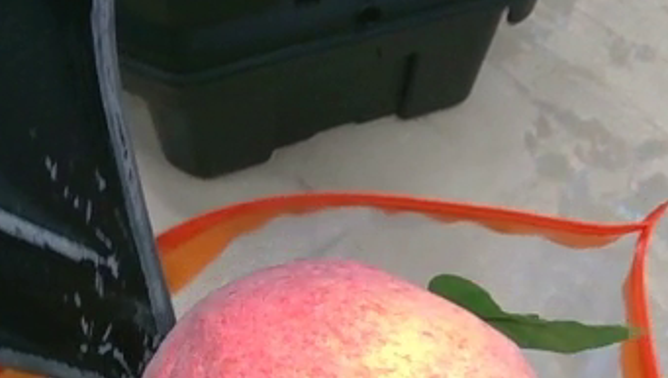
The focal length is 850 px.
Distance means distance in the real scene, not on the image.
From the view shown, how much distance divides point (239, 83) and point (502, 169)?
16.9 cm

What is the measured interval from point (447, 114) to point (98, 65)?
0.355m

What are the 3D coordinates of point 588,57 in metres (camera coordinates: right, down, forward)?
(0.150, -0.076, 0.509)

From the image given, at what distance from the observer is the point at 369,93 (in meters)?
0.442

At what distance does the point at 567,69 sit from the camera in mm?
503

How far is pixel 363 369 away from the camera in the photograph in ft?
0.370

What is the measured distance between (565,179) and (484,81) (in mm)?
75

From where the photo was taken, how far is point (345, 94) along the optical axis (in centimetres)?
43.5

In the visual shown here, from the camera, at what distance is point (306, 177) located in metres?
0.458

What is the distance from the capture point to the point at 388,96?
45.4cm

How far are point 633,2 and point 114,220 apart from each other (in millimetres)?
455

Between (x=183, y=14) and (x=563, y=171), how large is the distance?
233mm

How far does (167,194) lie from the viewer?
1.461ft

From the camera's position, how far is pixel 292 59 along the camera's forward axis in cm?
36.3

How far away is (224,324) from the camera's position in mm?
121

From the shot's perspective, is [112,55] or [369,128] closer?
[112,55]

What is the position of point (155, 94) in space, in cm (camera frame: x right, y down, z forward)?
(-7.5, -3.9, 36.5)

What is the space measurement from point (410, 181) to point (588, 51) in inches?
5.65

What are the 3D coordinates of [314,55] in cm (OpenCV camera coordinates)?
(-0.8, -5.5, 36.7)
